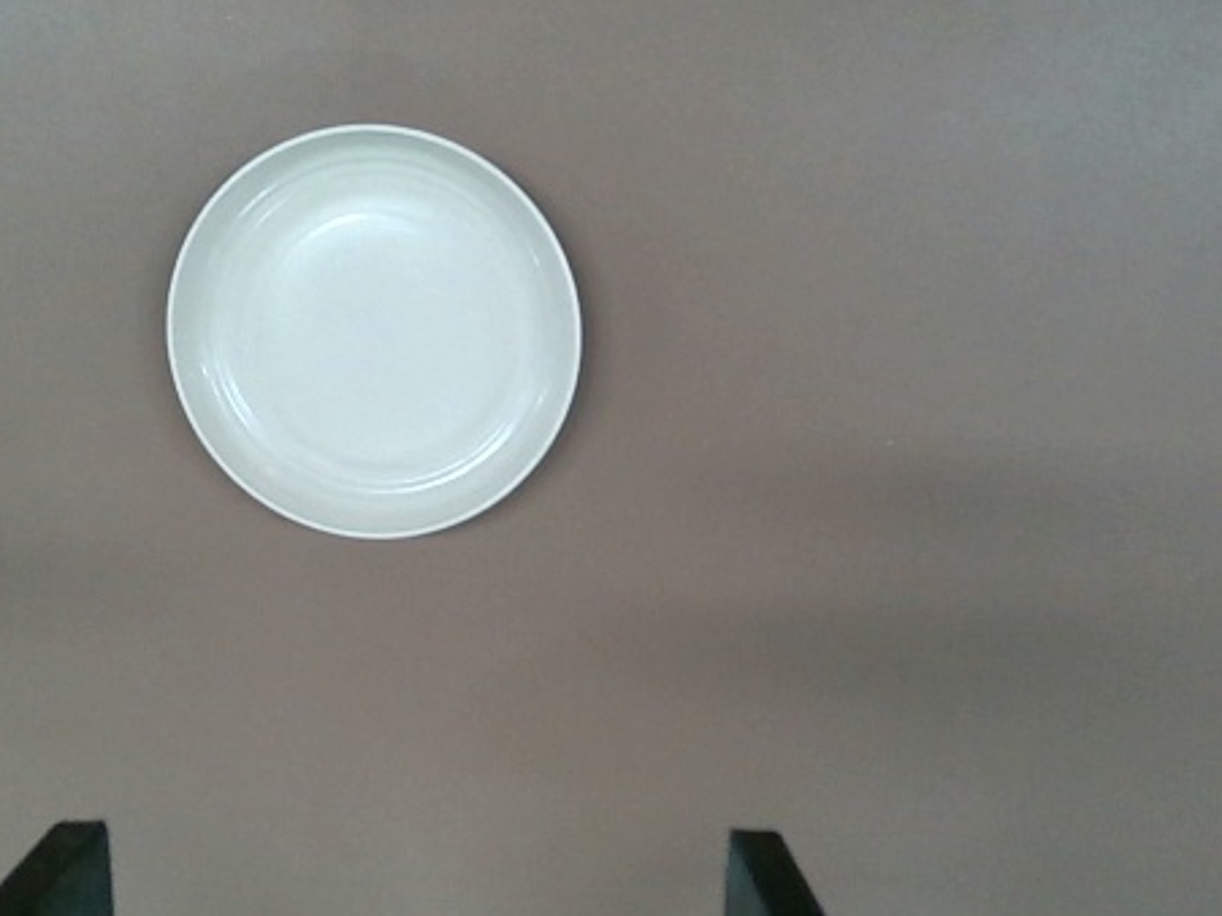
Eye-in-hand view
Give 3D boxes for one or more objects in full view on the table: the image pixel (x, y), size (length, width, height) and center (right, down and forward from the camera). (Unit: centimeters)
- white plate: [375, 331]; [19.4, 19.3, 2.0]; [-11.5, -5.9, 50.8] cm

